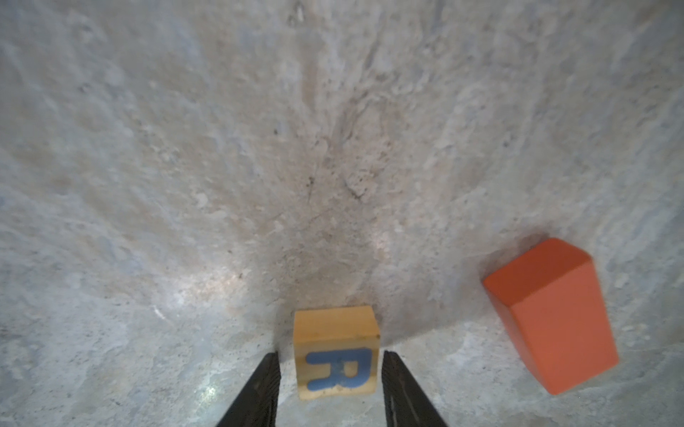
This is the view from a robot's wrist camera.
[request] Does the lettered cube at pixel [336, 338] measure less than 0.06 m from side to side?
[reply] Yes
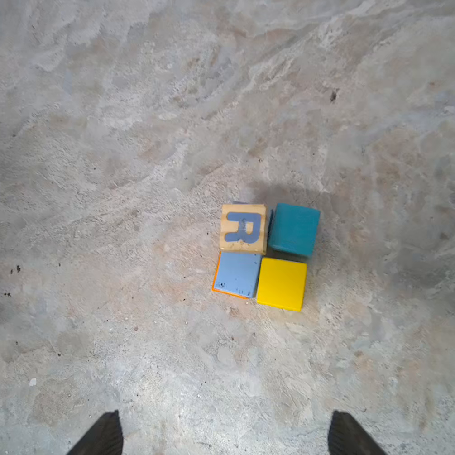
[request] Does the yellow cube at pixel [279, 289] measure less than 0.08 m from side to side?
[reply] Yes
